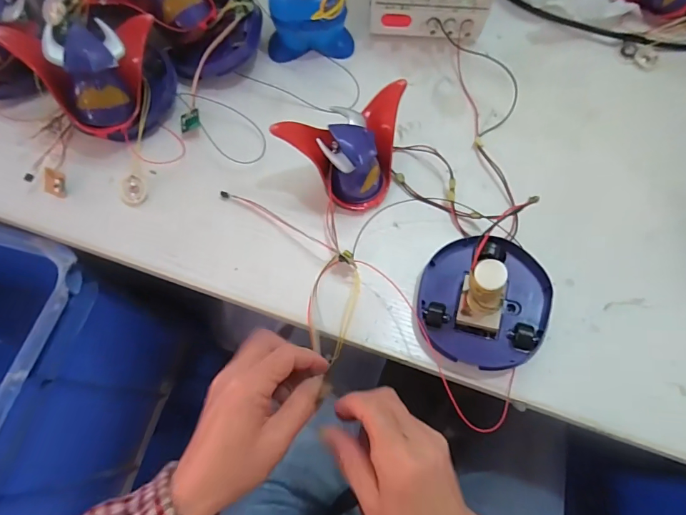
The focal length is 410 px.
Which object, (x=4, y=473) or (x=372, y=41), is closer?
(x=4, y=473)

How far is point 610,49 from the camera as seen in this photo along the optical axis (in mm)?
465

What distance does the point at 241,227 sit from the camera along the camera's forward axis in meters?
0.387

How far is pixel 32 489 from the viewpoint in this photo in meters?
0.402

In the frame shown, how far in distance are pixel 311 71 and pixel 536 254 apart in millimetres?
302

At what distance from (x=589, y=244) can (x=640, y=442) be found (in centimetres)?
17.1

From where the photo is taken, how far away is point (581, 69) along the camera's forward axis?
18.07 inches

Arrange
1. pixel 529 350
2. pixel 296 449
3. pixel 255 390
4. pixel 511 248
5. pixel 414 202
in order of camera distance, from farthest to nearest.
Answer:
pixel 296 449, pixel 414 202, pixel 511 248, pixel 529 350, pixel 255 390

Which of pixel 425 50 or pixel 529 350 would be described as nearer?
pixel 529 350

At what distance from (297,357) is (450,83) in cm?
34.2

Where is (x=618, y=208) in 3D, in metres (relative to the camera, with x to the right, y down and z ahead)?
(0.269, -0.048, 0.392)

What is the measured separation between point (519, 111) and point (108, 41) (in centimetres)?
41.1

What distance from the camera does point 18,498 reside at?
15.24 inches

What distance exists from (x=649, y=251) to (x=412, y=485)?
12.30 inches

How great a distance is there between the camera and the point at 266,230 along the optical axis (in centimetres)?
38.8

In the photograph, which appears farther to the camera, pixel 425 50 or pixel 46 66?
pixel 425 50

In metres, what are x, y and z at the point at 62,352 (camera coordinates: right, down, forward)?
(-0.277, 0.094, 0.406)

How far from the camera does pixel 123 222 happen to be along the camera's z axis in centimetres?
38.5

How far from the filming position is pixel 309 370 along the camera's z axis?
308 millimetres

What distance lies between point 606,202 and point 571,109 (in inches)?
4.62

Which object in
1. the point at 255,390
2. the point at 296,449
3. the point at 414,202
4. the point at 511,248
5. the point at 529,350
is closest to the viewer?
the point at 255,390

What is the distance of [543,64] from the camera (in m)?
0.463

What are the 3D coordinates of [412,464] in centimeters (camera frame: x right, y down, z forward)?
(4.3, 12.8, 25.1)
